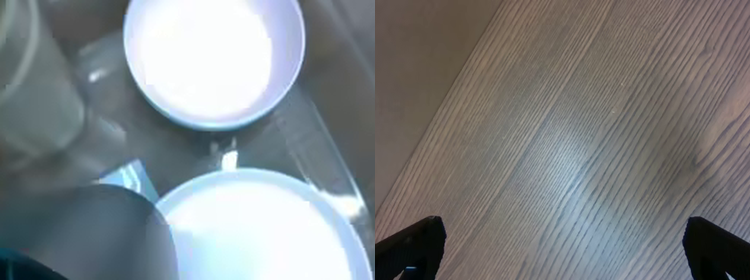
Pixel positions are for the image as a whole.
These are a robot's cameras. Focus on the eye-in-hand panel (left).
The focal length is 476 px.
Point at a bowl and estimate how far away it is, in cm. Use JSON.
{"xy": [215, 34], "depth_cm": 32.8}
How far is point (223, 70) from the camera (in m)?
0.327
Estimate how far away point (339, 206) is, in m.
0.390
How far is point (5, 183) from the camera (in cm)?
37.5
